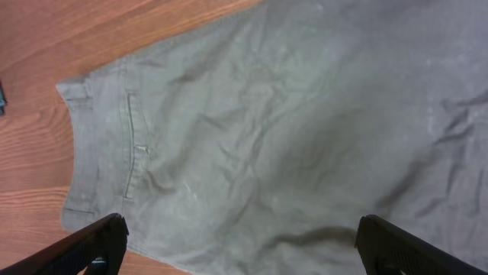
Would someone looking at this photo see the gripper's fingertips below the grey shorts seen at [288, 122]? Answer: yes
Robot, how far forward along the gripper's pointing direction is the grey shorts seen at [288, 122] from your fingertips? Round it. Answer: 16 centimeters
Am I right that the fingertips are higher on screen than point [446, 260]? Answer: yes
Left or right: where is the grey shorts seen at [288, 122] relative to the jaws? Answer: right
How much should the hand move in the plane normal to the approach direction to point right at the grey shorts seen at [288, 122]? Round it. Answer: right by 5 centimeters / down by 2 centimeters
